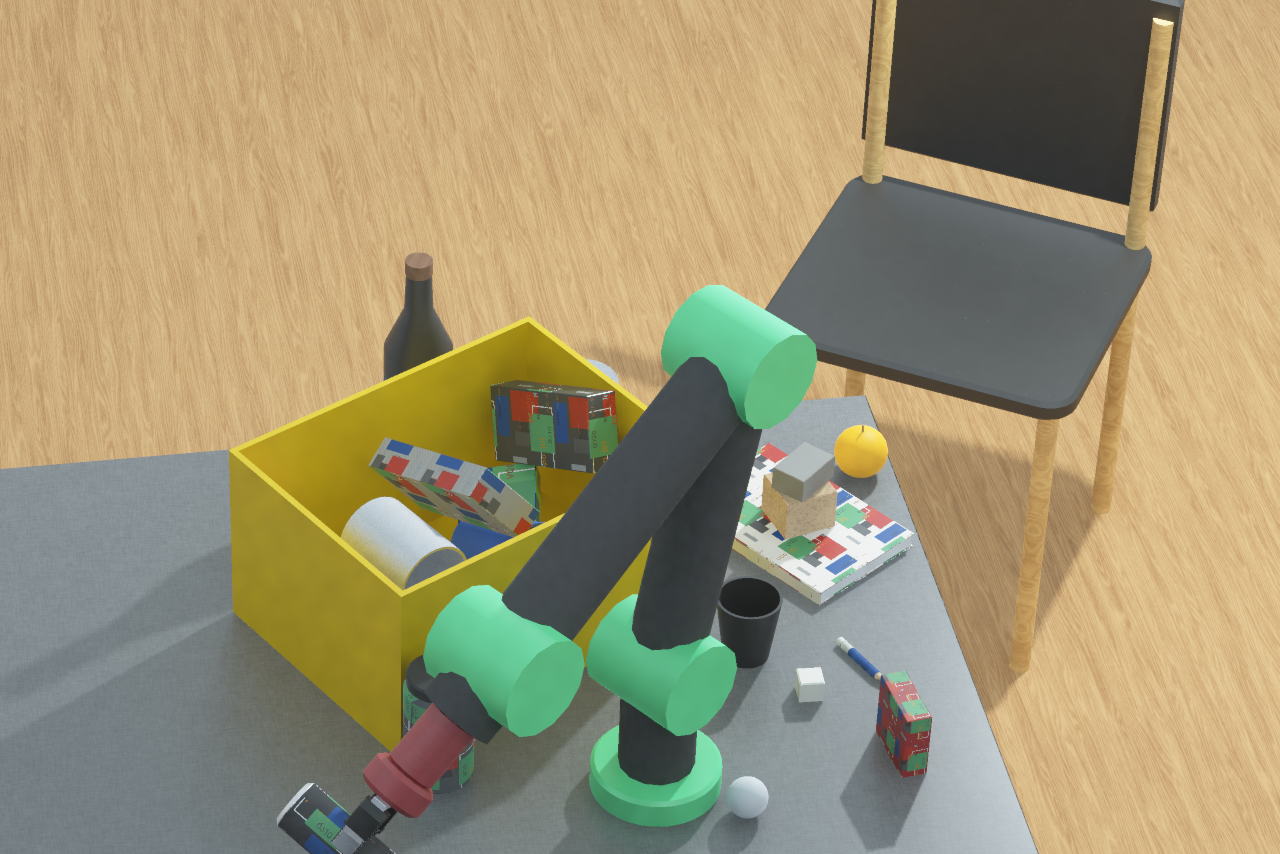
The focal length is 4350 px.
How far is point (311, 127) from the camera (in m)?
6.91
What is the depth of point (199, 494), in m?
4.84
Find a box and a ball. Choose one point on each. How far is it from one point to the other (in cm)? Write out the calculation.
Box: at (903, 724), depth: about 447.0 cm
Ball: at (747, 797), depth: about 442.1 cm
Difference across the image: about 17.6 cm
Depth difference = 447.0 - 442.1 = 4.9 cm
Distance = sqrt(difference across the image^2 + depth difference^2) = sqrt(17.6^2 + 4.9^2) = 18.3 cm
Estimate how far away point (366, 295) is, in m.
6.55
